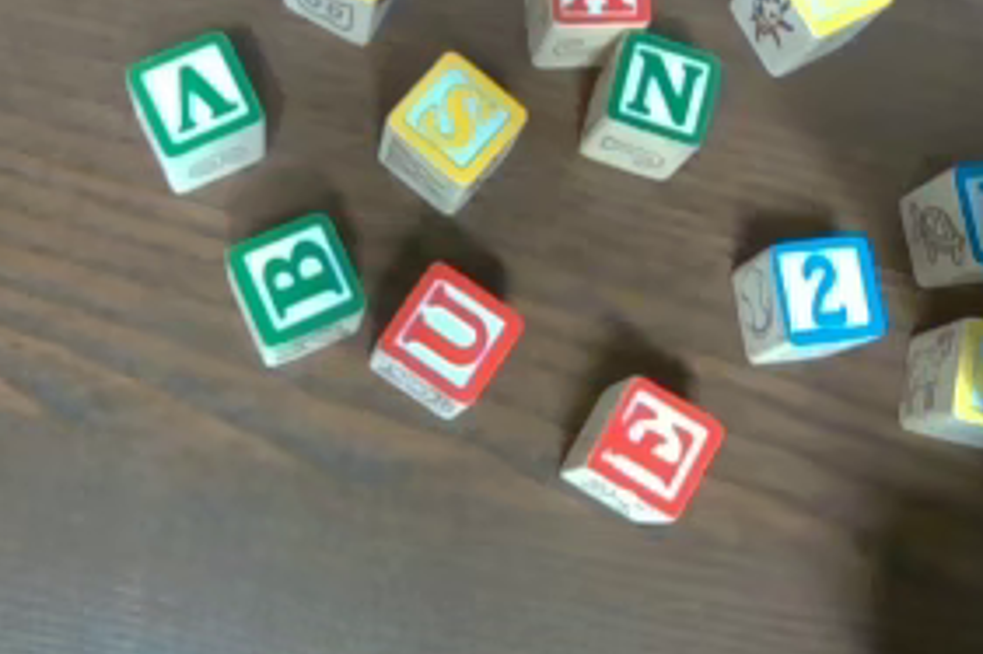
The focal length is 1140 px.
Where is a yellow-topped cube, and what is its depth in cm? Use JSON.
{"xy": [453, 124], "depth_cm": 31.9}
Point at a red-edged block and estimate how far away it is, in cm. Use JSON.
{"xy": [453, 333], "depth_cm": 30.7}
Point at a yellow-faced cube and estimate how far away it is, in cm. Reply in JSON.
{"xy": [981, 365], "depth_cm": 31.8}
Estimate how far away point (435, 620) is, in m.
0.32
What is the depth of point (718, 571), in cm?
33.1
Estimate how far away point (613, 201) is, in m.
0.35
